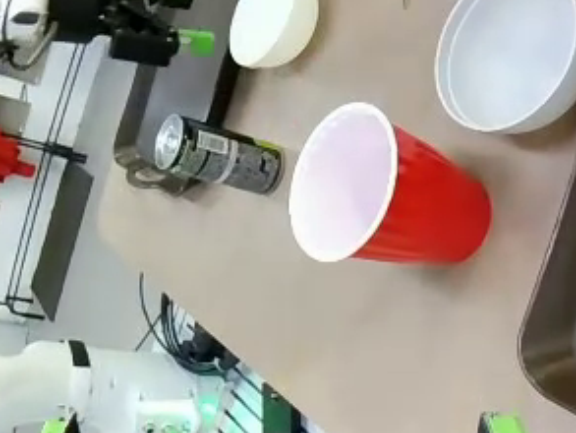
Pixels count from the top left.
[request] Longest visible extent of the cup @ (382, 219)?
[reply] 4.9 inches
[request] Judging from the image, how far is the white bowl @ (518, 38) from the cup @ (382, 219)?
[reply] 7.0 inches
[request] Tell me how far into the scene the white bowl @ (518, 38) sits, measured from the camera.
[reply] 18.0 inches
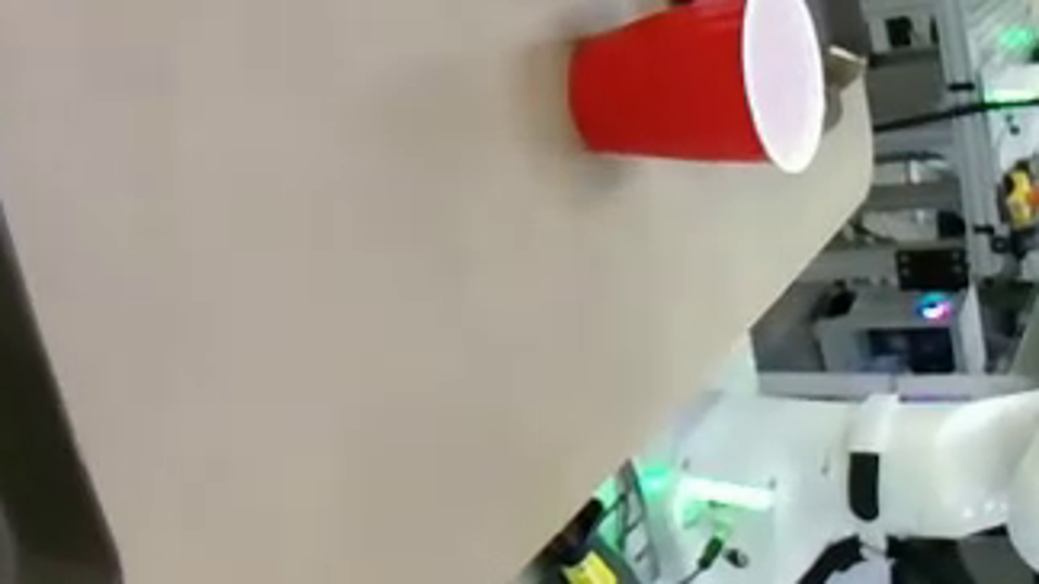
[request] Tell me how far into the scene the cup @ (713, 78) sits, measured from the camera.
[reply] 21.0 inches
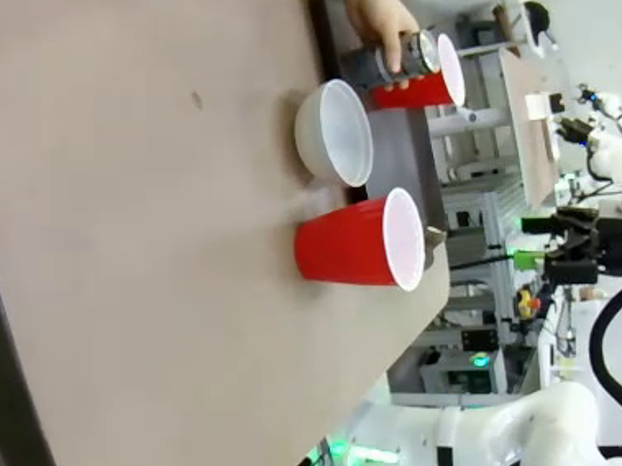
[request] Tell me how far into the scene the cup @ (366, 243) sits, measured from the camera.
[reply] 21.0 inches
